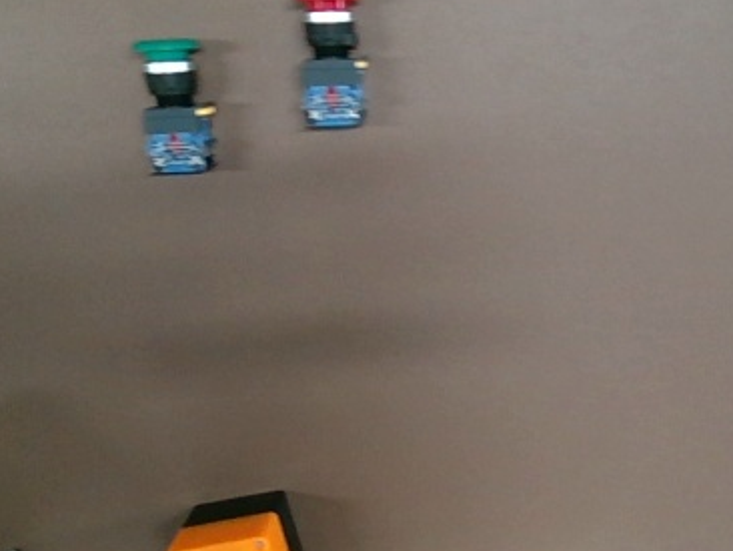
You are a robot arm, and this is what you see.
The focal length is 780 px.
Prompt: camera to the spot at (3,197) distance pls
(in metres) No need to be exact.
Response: 0.55 m

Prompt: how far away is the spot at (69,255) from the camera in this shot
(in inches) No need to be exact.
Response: 22 in

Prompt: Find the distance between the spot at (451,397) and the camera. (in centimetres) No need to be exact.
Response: 55 cm

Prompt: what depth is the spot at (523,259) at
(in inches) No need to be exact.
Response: 20 in

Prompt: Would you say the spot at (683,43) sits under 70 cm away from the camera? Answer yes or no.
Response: Yes

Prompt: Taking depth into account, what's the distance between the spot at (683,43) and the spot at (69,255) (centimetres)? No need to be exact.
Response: 43 cm

